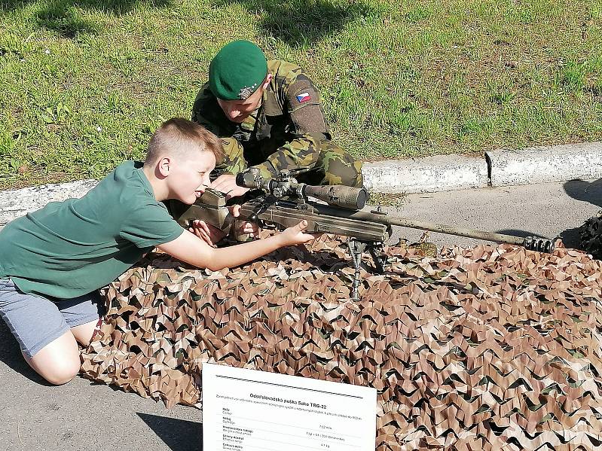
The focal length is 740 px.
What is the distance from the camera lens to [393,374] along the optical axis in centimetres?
273

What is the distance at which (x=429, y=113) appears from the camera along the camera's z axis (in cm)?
632

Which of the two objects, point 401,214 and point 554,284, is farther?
point 401,214

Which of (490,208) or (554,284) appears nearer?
(554,284)

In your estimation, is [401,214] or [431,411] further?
[401,214]

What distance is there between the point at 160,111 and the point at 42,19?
2038mm

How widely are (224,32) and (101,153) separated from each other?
88.4 inches

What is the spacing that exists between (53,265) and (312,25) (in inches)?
191

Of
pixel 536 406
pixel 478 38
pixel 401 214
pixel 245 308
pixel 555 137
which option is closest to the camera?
pixel 536 406

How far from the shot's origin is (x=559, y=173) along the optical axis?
563cm

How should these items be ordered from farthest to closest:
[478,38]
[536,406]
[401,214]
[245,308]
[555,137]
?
[478,38]
[555,137]
[401,214]
[245,308]
[536,406]

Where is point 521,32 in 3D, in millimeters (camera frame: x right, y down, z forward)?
(2221, -1947, 7443)

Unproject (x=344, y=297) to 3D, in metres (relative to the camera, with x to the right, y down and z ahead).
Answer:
(0.18, 0.30, 3.06)

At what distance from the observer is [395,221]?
294 cm

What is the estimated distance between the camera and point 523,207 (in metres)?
5.18

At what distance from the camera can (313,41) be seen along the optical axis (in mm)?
7223

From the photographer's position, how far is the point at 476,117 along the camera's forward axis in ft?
20.5

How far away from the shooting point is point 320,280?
127 inches

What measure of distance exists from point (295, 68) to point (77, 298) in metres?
1.73

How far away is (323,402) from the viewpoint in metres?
2.54

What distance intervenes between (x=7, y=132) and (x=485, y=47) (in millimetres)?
4477

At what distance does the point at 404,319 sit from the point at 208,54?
4752 mm

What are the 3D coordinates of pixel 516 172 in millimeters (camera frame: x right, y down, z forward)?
(1633, -400, 5587)
